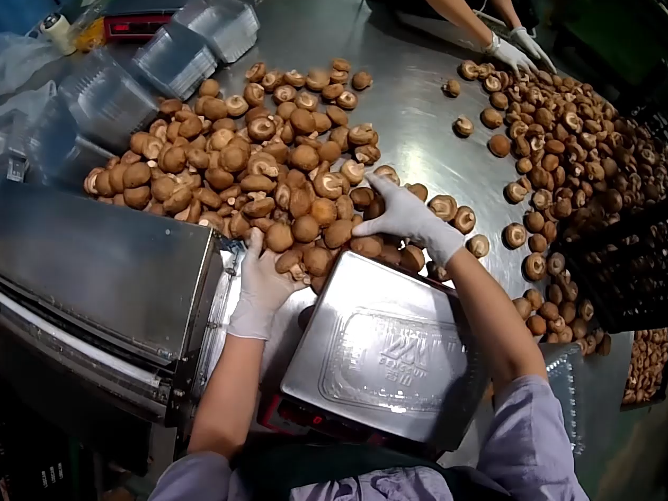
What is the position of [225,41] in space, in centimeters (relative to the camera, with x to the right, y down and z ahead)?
(-21.8, -45.2, 56.6)

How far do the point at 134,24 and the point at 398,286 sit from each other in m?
0.88

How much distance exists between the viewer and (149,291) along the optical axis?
0.37 metres

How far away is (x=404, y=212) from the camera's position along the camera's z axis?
0.45 m

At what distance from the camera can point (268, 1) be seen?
0.69 meters

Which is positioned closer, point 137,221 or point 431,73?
point 137,221

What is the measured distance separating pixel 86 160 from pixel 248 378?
19.17 inches

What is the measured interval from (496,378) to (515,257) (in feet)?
1.05

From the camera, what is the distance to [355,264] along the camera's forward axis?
1.461 feet

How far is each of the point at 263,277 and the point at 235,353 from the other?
0.12m

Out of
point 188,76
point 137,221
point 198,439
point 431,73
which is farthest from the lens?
point 431,73

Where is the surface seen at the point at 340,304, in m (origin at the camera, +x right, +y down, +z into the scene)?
(0.010, 0.073, 0.440)

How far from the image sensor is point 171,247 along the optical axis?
1.238 feet

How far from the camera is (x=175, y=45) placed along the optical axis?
53.4cm

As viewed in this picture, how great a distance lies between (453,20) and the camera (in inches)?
23.18

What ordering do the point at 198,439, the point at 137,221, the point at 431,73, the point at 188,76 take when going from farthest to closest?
the point at 431,73, the point at 188,76, the point at 137,221, the point at 198,439

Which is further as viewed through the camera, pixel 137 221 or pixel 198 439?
pixel 137 221

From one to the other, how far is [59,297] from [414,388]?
543 millimetres

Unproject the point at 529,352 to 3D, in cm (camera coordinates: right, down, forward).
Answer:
(23.8, 12.1, 32.7)

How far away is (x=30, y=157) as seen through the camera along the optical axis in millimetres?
420

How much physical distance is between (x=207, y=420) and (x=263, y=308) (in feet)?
0.58

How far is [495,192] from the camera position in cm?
61.7

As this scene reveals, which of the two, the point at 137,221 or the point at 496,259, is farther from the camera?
the point at 496,259
